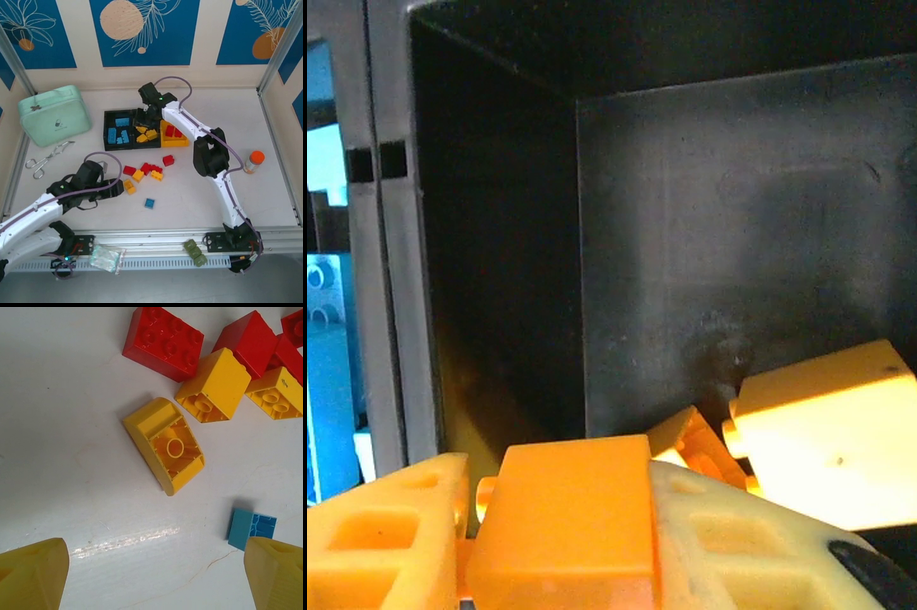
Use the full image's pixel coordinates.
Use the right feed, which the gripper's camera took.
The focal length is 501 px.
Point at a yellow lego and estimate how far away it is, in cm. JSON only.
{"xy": [561, 521], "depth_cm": 7.8}
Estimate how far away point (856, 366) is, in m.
0.116
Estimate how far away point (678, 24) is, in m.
0.103
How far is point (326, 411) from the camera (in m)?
0.179
